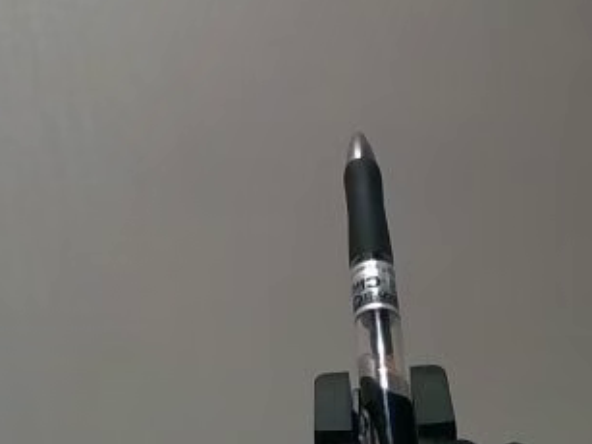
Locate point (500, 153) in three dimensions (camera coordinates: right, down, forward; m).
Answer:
(0.131, -0.044, 0.477)

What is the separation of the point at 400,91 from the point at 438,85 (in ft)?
0.094

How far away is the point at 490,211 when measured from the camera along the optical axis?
0.475 meters

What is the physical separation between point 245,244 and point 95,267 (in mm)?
77

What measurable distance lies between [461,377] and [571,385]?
95mm

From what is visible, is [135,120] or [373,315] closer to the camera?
[373,315]

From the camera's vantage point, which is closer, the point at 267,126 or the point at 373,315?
the point at 373,315

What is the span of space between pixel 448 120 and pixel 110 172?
0.204 meters

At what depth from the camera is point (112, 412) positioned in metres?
0.378

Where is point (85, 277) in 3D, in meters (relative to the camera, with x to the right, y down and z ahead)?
(-0.098, 0.025, 0.369)

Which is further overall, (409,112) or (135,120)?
(409,112)

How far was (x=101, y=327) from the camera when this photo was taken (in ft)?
1.226

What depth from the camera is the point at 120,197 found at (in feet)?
1.227

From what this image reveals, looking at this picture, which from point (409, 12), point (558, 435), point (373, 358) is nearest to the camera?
point (373, 358)

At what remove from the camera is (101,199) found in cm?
37.0

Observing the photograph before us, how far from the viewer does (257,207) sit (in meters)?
0.405

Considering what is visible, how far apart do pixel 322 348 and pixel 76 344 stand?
0.131 metres

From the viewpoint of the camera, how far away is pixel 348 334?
434 mm

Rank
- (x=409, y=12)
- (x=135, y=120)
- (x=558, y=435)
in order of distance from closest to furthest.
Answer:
(x=135, y=120)
(x=409, y=12)
(x=558, y=435)

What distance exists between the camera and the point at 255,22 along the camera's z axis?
0.398 m

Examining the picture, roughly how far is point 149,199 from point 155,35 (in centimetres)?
8.1

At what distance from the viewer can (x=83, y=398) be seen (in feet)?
1.221

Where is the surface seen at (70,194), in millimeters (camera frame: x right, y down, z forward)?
(-105, -14, 363)
